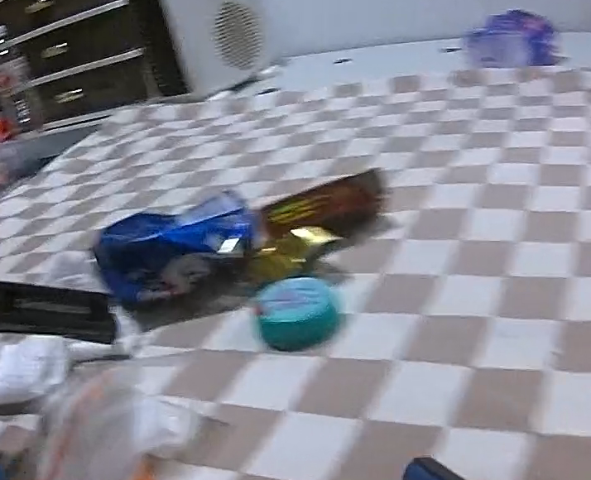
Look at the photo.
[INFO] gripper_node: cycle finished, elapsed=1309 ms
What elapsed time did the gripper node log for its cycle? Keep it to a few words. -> 1309 ms
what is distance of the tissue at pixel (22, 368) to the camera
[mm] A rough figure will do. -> about 333 mm
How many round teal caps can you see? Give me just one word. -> One
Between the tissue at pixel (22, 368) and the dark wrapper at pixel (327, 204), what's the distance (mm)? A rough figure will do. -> about 217 mm
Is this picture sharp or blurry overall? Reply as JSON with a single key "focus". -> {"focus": "blurry"}
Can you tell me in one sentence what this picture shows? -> A blurry view of a checkered surface holding a crushed blue can, a shiny brown and gold wrapper, a teal cap and some crumpled white and clear litter, with dark drawers in the background.
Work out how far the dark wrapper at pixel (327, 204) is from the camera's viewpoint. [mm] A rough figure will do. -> about 403 mm
